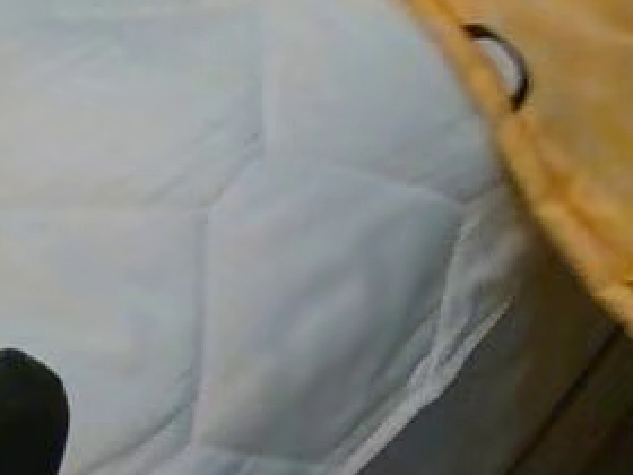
Prompt: More than 10 cm between the camera and the point at (x=3, y=263)? (Y/N)
Response: Y.

Prompt: Find the distance between the point at (x=362, y=322) and the camera. Use cm. A rough figure will do.
Response: About 33 cm.

Prompt: the depth at the point at (x=317, y=238)? Use cm. A rough figure will do.
Response: About 33 cm.

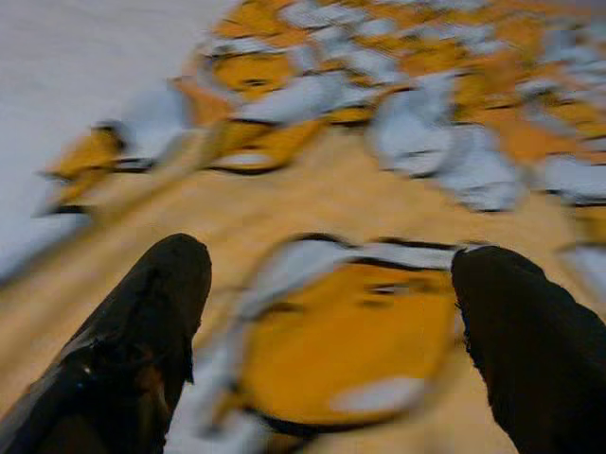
Prompt: More than 30 cm between the camera and the point at (x=401, y=50)? (Y/N)
Response: Y.

Prompt: Find the distance between the point at (x=288, y=360) and the camera. Use cm. A rough figure will do.
Response: About 20 cm.

Prompt: the depth at the point at (x=456, y=42)? Use cm. A rough figure will do.
Response: About 65 cm.

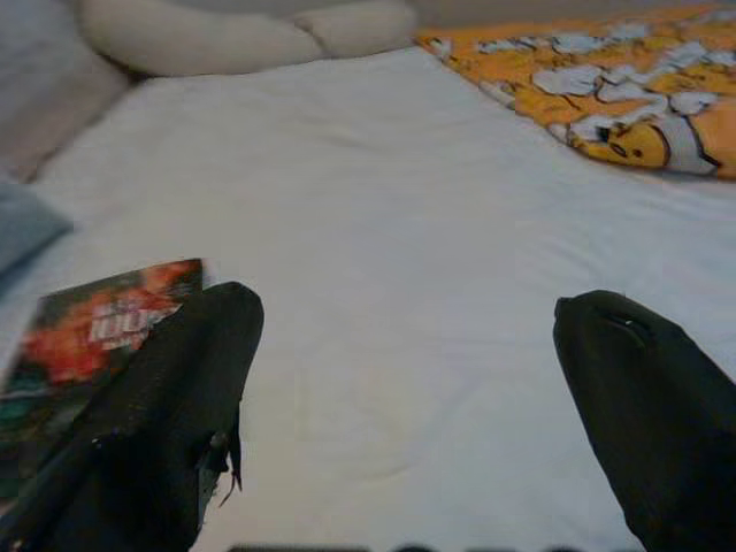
Prompt: More than 10 cm between the camera and the point at (x=704, y=311)? (Y/N)
Response: Y.

Prompt: Find the distance between the point at (x=261, y=243) and the camera. Use cm. A rough figure will do.
Response: About 48 cm.

Prompt: the depth at the point at (x=267, y=93)? Use cm. A rough figure will do.
Response: About 91 cm.

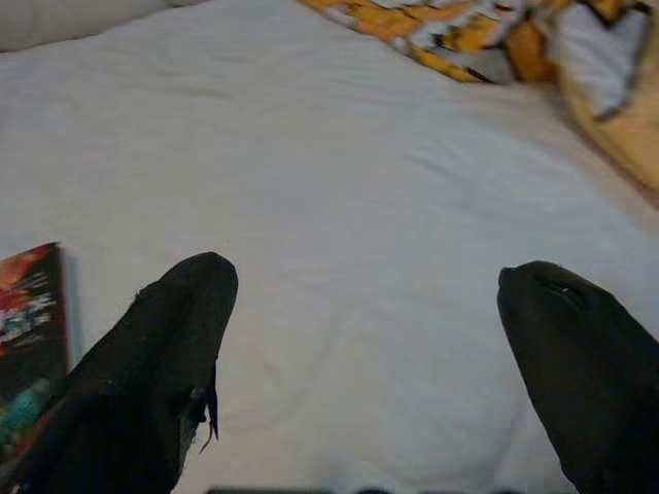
Prompt: More than 90 cm between the camera and the point at (x=290, y=136)? (Y/N)
Response: N.

Prompt: Find the distance between the point at (x=15, y=307) and the camera. Use cm. A rough figure will do.
Response: About 32 cm.

Prompt: the depth at the point at (x=619, y=50)? Use cm. A rough figure will do.
Response: About 36 cm.

